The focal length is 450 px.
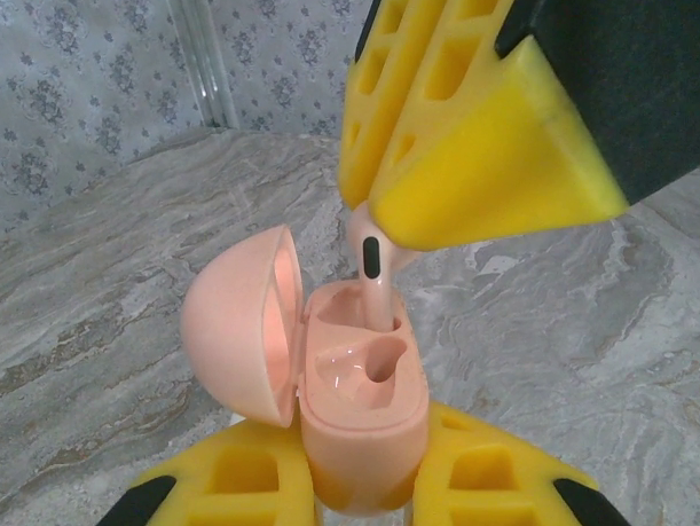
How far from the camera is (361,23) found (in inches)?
23.51

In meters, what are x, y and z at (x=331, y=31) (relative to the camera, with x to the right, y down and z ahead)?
(-0.025, -0.321, 0.620)

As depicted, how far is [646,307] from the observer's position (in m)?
0.308

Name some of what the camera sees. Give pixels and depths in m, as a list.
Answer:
- pink earbud [371, 260]: 0.084 m
- salmon-pink charging case [362, 390]: 0.075 m

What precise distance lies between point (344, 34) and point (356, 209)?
60.5 cm

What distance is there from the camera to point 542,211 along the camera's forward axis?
0.072m

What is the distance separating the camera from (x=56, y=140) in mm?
545

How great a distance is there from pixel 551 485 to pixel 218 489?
4.7 centimetres

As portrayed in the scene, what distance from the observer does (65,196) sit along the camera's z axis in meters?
0.565

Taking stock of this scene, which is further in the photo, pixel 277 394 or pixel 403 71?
pixel 403 71

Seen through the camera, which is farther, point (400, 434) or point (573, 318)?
point (573, 318)

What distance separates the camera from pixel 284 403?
6.6 centimetres

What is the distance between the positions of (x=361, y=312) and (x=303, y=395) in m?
0.025

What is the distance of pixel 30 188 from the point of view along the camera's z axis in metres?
0.525

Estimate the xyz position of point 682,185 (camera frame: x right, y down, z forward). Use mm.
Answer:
(327, -77, 433)

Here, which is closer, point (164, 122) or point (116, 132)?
point (116, 132)

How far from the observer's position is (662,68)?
6.0 centimetres

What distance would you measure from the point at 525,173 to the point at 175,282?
363 mm
